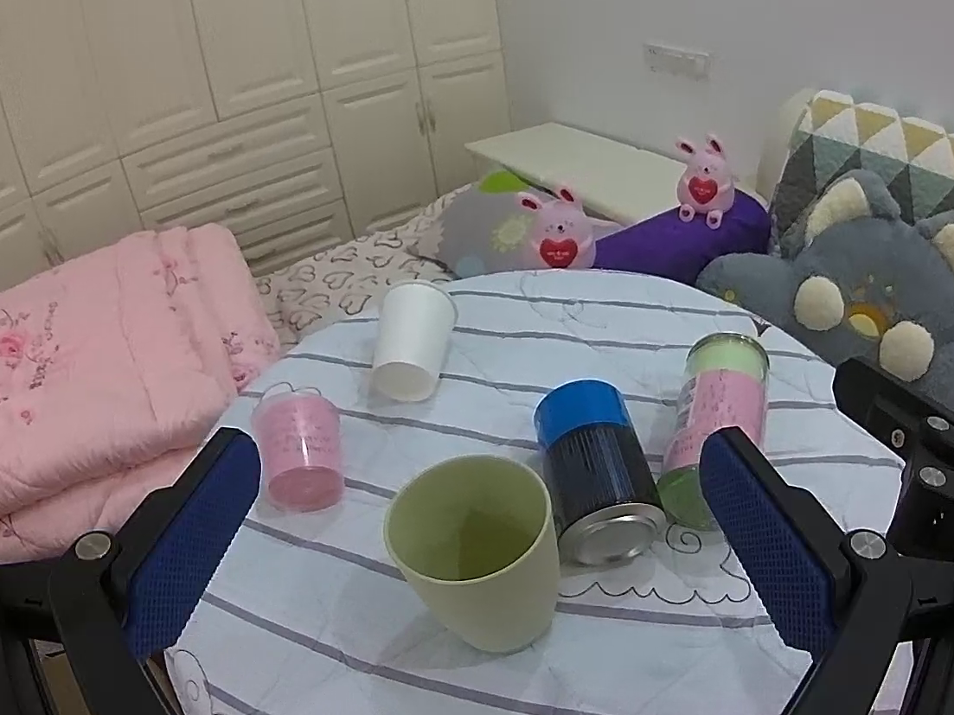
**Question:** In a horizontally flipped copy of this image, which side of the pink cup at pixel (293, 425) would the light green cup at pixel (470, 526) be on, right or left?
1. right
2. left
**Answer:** 2

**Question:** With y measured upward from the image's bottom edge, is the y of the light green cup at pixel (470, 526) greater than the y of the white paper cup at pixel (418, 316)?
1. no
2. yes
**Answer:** 1

